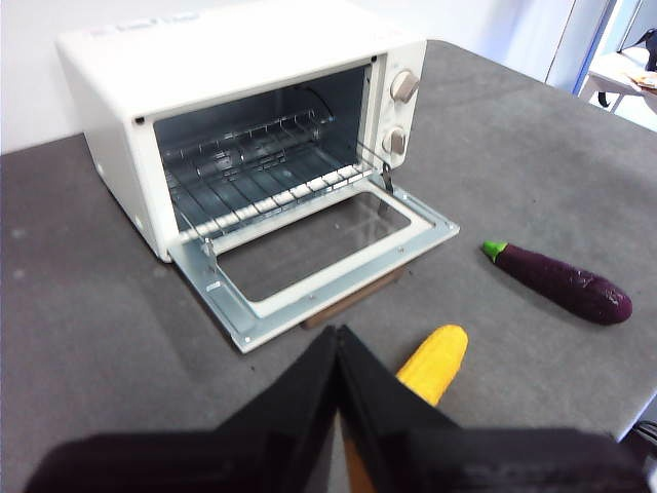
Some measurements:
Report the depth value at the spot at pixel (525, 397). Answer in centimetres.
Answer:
44.2cm
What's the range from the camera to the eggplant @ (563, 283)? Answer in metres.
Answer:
0.511m
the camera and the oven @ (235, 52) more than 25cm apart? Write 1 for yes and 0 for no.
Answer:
1
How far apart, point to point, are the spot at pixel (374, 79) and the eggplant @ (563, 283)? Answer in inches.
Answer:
12.2in
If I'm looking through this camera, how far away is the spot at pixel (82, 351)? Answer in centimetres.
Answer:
45.2cm
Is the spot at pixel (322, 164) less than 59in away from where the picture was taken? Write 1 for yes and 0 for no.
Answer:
1
